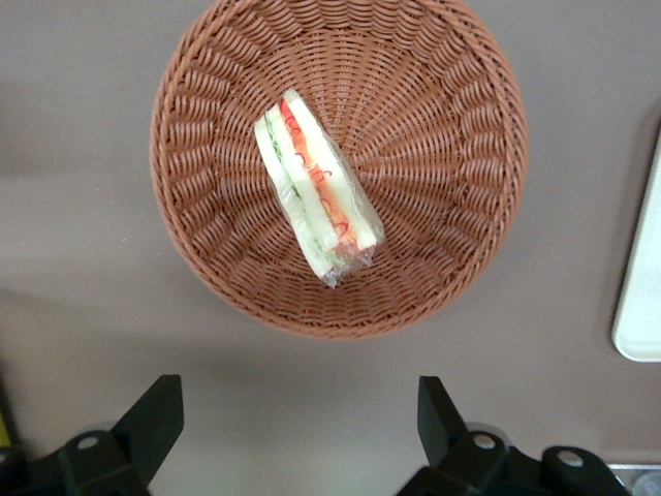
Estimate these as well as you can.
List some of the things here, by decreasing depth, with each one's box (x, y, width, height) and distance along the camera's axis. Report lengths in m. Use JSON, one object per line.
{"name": "brown wicker basket", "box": [151, 0, 376, 338], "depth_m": 0.332}
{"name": "wrapped sandwich", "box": [254, 90, 130, 197], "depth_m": 0.262}

